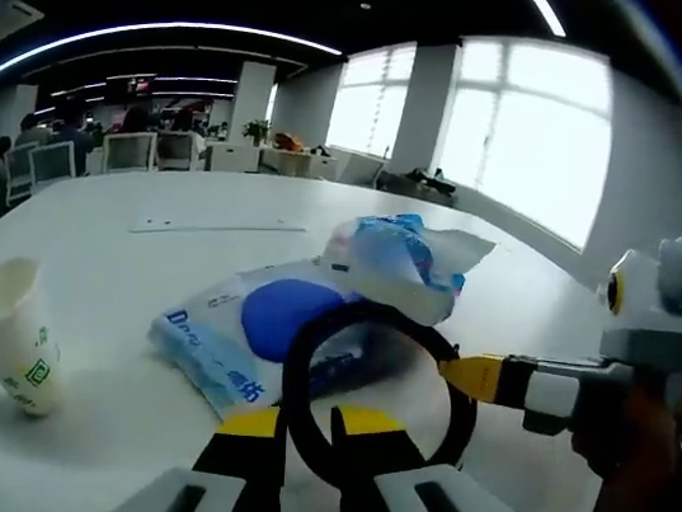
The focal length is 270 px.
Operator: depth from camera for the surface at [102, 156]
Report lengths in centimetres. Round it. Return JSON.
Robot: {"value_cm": 149}
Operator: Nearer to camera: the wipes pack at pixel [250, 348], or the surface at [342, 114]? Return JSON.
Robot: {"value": "wipes pack at pixel [250, 348]"}
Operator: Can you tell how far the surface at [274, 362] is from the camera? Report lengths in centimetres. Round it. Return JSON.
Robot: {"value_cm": 17}
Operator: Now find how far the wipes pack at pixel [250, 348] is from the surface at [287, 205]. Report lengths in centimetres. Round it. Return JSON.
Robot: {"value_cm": 48}
